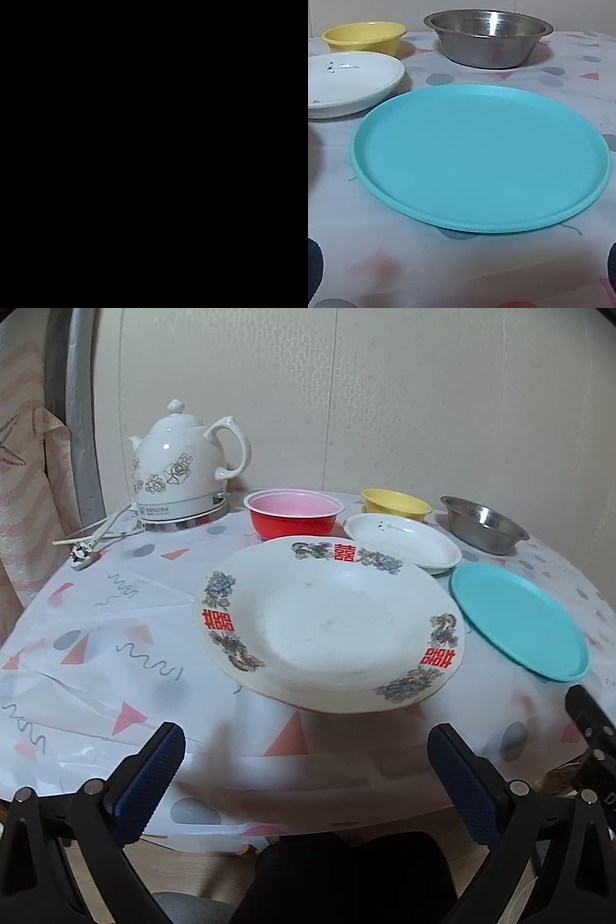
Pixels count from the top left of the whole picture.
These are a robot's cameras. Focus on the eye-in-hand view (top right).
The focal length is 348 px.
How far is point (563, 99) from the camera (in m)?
0.363
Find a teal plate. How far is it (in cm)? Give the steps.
Pixel: (481, 158)
Edges: (350, 149), (610, 169)
Size in pixels = sqrt((610 - 350)^2 + (169 - 149)^2) = 261 px
Actual size ≈ 19.7 cm
Depth = focal length * actual size / size in pixels = 348 * 19.7 / 261 = 26.3 cm
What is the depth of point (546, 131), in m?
0.301
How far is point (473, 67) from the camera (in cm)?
43.9
